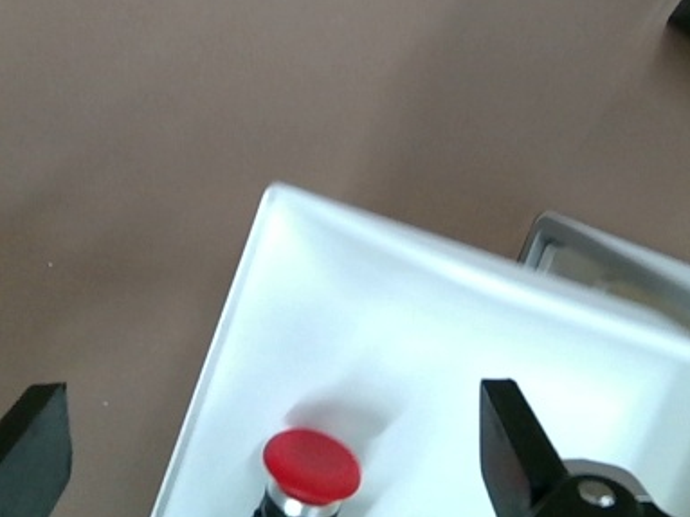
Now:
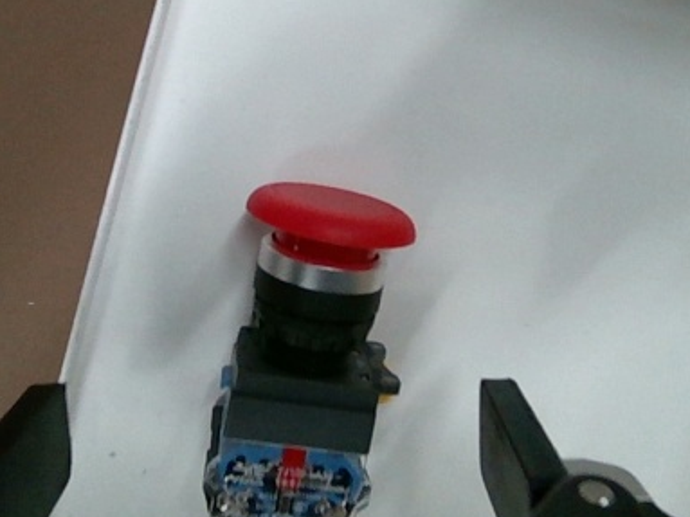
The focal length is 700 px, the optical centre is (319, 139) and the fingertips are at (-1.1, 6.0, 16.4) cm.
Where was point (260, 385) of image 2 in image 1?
out of view
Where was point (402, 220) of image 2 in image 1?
[352, 475]
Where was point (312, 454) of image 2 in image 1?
out of view
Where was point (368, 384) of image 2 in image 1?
out of view
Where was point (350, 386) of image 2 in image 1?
out of view
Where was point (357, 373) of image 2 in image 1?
out of view
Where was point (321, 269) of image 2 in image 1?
[300, 503]
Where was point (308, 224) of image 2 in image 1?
[295, 478]
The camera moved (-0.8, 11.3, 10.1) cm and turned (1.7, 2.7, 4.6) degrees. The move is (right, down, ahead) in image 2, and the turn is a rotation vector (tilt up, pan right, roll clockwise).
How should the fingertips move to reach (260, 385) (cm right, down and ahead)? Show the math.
Same point in image 1: out of view, so can't triangulate
Depth by eye ≈ 14.9 cm
Right of the camera = (x − centre x) × depth ÷ focal length = (260 − 319) × 14.9 ÷ 700 = -1.3 cm
Down from the camera = (y − centre y) × depth ÷ focal length = (385 − 139) × 14.9 ÷ 700 = 5.2 cm
Offset = (right, down, depth) − fingertips = (-1.3, 5.2, 14.9) − (-1.1, 6.0, 16.4) = (-0.2, -0.8, -1.5) cm
Between the fingers? yes
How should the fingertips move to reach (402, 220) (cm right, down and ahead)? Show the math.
Same point in image 1: (352, 475)
Lens distortion: small
Without the rotation = (352, 475) rotated by (-1.7, -2.7, -4.6) degrees = (347, 498)
Disparity in y = 498 − 220 = 278 px
Pixels from centre = 498 − 139 = 359 px
Depth = (focal length × move down − pixels from centre × move ahead) ÷ disparity = (700 × 11.3 − 359 × 10.1) ÷ 278 = (7910 − 3625.9) ÷ 278 = 4284.1 ÷ 278 = 15.4 cm
Right of the camera = (x − centre x) × depth ÷ focal length = (402 − 319) × 15.4 ÷ 700 = 1.8 cm
Down from the camera = (y − centre y) × depth ÷ focal length = (220 − 139) × 15.4 ÷ 700 = 1.8 cm
Offset = (right, down, depth) − fingertips = (1.8, 1.8, 15.4) − (-1.1, 6.0, 16.4) = (2.9, -4.2, -1.0) cm
Between the fingers? no
